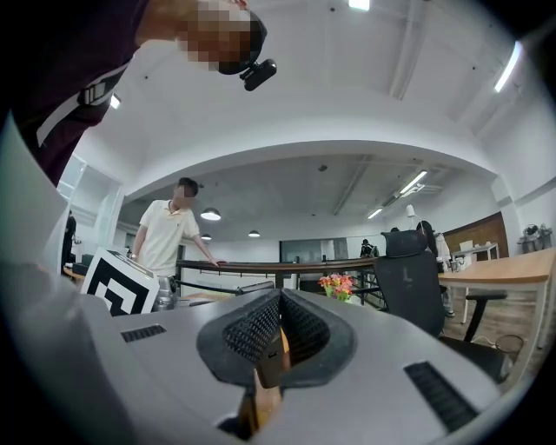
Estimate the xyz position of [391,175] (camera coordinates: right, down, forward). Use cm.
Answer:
(358.5, -149.3, 333.2)

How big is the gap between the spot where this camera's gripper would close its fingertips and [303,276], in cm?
705.8

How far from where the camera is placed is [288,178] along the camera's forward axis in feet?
12.980

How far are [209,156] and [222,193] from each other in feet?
10.401

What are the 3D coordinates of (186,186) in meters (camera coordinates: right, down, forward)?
(-0.877, -0.331, 1.062)

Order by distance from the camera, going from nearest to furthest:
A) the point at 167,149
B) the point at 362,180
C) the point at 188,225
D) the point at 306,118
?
the point at 188,225 → the point at 306,118 → the point at 167,149 → the point at 362,180

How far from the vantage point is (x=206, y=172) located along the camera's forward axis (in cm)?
176.9

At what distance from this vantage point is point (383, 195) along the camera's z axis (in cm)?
444.2

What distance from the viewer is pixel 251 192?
4588mm

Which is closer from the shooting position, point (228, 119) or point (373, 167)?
point (228, 119)

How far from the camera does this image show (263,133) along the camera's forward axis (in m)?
1.526

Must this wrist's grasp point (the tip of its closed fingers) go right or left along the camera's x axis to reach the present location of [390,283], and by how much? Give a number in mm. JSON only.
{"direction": "right", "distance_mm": 612}

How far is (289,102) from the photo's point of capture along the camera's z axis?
1.668 meters

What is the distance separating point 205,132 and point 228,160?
0.989m

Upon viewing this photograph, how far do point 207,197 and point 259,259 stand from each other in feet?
12.653

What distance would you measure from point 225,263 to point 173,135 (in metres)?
2.931

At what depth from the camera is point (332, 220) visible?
21.000ft

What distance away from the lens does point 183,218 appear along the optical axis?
1.132 meters

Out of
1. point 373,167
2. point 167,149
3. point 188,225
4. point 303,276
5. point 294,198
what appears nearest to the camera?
point 188,225

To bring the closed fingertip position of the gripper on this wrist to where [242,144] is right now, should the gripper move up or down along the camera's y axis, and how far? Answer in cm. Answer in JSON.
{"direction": "up", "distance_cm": 104.9}

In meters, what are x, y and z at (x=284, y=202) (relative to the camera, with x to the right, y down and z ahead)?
(0.198, -0.788, 5.235)

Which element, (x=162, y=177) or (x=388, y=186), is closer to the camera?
(x=162, y=177)

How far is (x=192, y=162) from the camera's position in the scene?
1643mm

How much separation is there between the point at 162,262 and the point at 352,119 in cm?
274.1

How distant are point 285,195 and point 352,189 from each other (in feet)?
7.898

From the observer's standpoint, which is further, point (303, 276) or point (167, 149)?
point (303, 276)

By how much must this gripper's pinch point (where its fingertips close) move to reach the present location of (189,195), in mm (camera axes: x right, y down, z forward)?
(-852, -307, 995)
